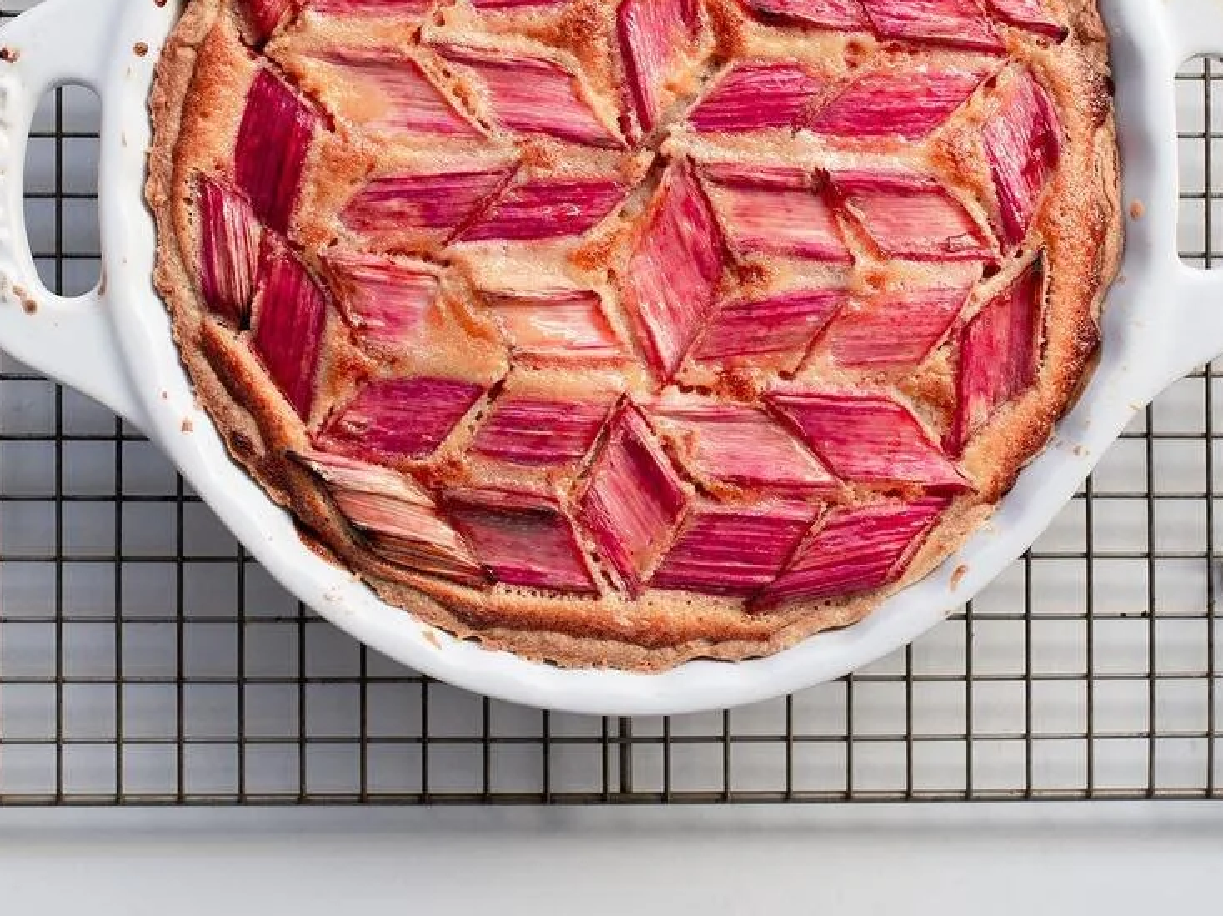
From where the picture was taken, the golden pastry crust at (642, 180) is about 55.7 cm away.
